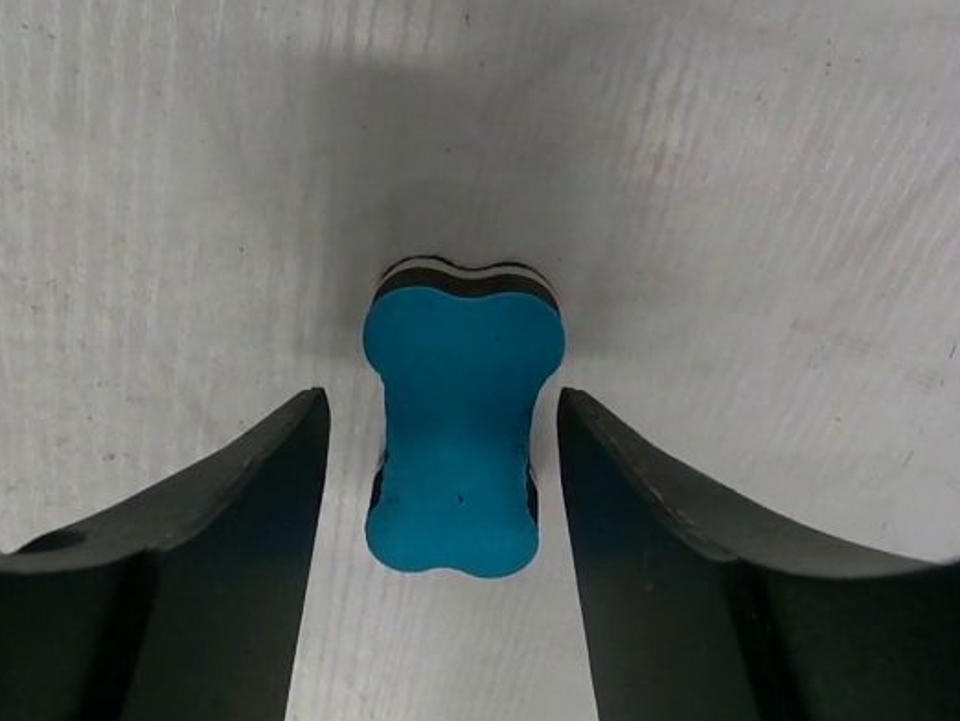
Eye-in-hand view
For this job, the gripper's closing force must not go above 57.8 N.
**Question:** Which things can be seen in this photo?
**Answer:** A blue bone-shaped eraser, a pale grained surface and two dark gripper fingers are in view.

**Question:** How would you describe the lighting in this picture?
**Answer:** Rather dim, with soft shadows

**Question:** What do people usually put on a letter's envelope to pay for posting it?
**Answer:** A postage stamp

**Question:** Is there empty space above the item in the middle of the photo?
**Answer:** Yes, the area above it is clear.

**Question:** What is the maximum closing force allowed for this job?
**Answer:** 57.8 N

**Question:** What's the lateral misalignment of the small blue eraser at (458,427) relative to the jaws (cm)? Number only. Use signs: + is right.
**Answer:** 0.4

